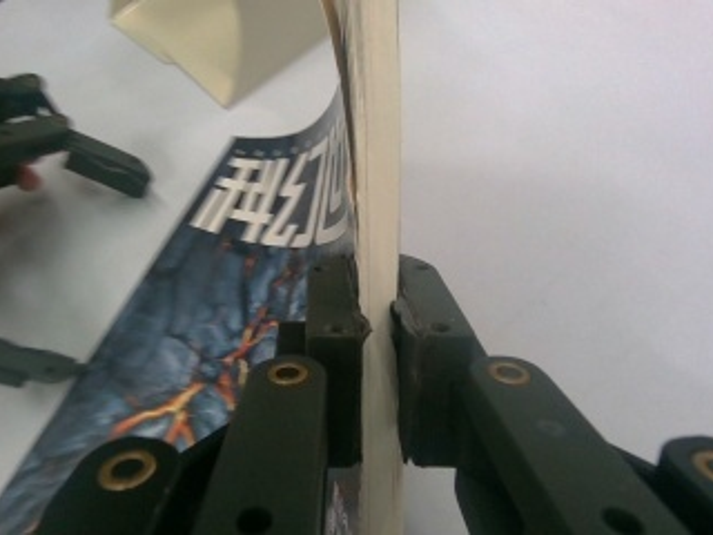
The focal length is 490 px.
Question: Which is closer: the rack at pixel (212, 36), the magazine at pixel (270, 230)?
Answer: the magazine

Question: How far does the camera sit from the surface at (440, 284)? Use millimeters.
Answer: about 91 mm

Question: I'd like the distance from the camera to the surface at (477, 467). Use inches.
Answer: about 2.7 in

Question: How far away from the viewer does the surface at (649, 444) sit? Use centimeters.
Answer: about 15.9 cm

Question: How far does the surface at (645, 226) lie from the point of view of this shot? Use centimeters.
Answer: about 19.3 cm

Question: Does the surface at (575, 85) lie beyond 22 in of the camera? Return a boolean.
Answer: false

